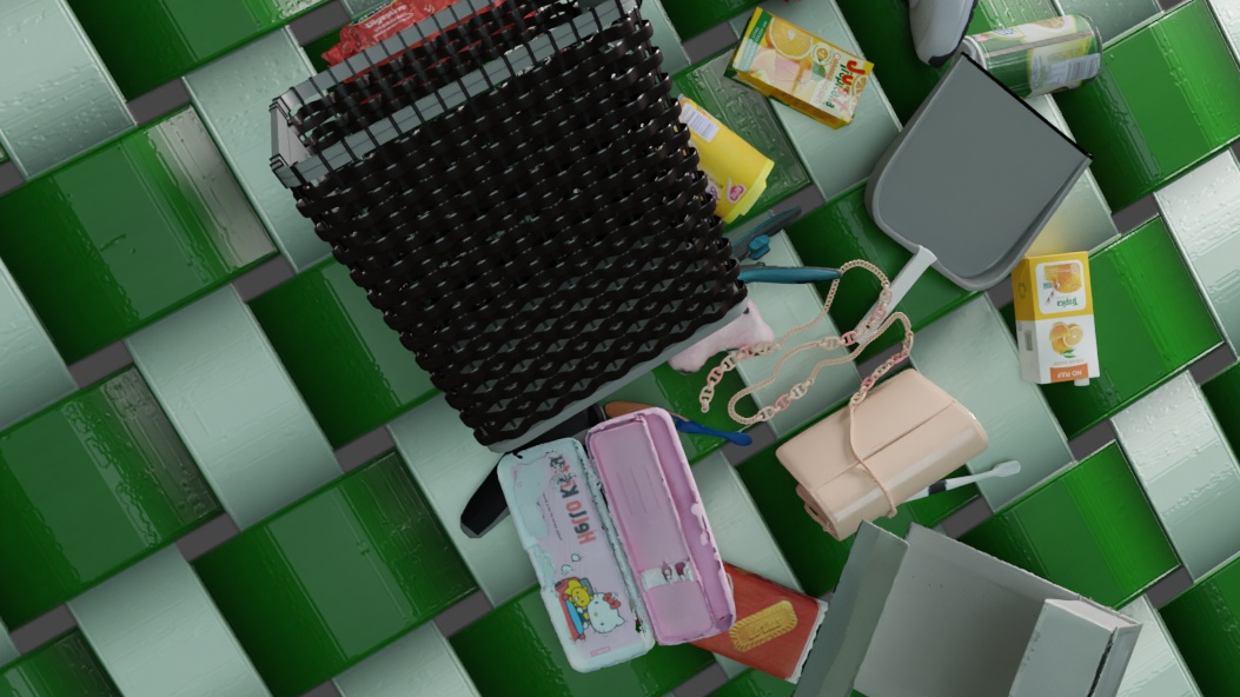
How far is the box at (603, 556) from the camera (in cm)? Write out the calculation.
Edge pixels: (594, 425), (671, 645)
Physical size parallel to the image plane ≈ 19.4 cm
Apparent size = √((671 - 594)² + (645 - 425)²) = 233 px
Focal length ≈ 1080 px
Distance = focal length · physical size / apparent size = 1080 · 19.4 / 233 = 89.9 cm
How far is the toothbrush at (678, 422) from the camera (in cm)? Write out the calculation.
Edge pixels: (603, 406), (751, 437)
Physical size parallel to the image plane ≈ 13.4 cm
Apparent size = √((751 - 603)² + (437 - 406)²) = 151 px
Distance = focal length · physical size / apparent size = 1080 · 13.4 / 151 = 95.8 cm
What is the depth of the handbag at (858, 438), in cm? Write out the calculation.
Edge pixels: (841, 266), (985, 450)
Physical size parallel to the image plane ≈ 19.7 cm
Apparent size = √((985 - 841)² + (450 - 266)²) = 234 px
Distance = focal length · physical size / apparent size = 1080 · 19.7 / 234 = 90.9 cm
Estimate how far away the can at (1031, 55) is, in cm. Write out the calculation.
Edge pixels: (971, 57), (1097, 31)
Physical size parallel to the image plane ≈ 11.8 cm
Apparent size = √((1097 - 971)² + (57 - 31)²) = 129 px
Distance = focal length · physical size / apparent size = 1080 · 11.8 / 129 = 98.8 cm
